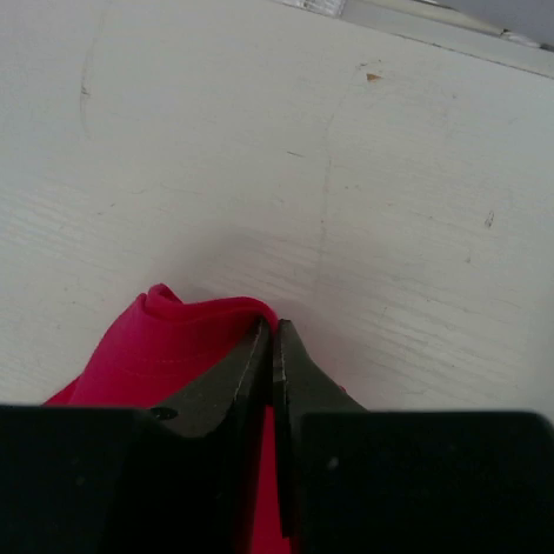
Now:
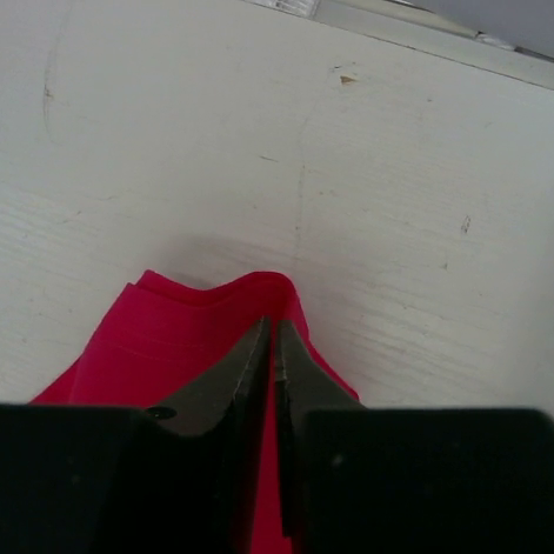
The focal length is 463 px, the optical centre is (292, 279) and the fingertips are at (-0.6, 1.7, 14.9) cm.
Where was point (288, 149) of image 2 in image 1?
[315, 145]
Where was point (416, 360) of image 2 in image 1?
[439, 352]
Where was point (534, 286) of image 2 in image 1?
out of view
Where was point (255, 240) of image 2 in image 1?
[282, 233]
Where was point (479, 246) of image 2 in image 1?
[503, 240]
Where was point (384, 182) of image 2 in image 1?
[408, 177]
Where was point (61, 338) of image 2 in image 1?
[95, 325]
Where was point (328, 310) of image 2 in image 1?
[351, 302]
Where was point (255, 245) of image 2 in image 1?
[282, 238]
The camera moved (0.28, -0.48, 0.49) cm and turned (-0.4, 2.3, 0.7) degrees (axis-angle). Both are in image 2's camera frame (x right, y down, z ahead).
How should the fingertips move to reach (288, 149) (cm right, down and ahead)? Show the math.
In image 1: (315, 145)
Lens distortion: small
Corrected for the turn = (315, 145) rotated by (0.4, -2.3, -0.7) degrees = (295, 141)
Disparity in y = 141 − 149 = -8 px, too small to triangulate
Estimated depth ≈ 19.8 cm
Right of the camera = (x − centre x) × depth / focal length = (288 − 292) × 19.8 / 463 = -0.2 cm
Down from the camera = (y − centre y) × depth / focal length = (149 − 279) × 19.8 / 463 = -5.6 cm
Offset = (right, down, depth) − fingertips = (-0.2, -5.6, 19.8) − (-0.6, 1.7, 14.9) = (0.4, -7.3, 4.9) cm
If I closed now, would that point be between the fingertips? no
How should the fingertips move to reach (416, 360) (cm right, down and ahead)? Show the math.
In image 1: (439, 352)
Lens distortion: small
Corrected for the turn = (439, 352) rotated by (0.4, -2.3, -0.7) degrees = (419, 346)
Disparity in y = 346 − 360 = -14 px
Pixels from centre = 346 − 279 = 67 px
Depth = (focal length × move down − pixels from centre × move ahead) / disparity = (463 × (-0.48) − 67 × 0.49) / (-14) = (-222.24 − 32.83) / (-14) = -255.07 / (-14) = 18.2 cm
Right of the camera = (x − centre x) × depth / focal length = (416 − 292) × 18.2 / 463 = 4.9 cm
Down from the camera = (y − centre y) × depth / focal length = (360 − 279) × 18.2 / 463 = 3.2 cm
Offset = (right, down, depth) − fingertips = (4.9, 3.2, 18.2) − (-0.6, 1.7, 14.9) = (5.5, 1.5, 3.3) cm
If I closed now, would that point be between the fingertips? no
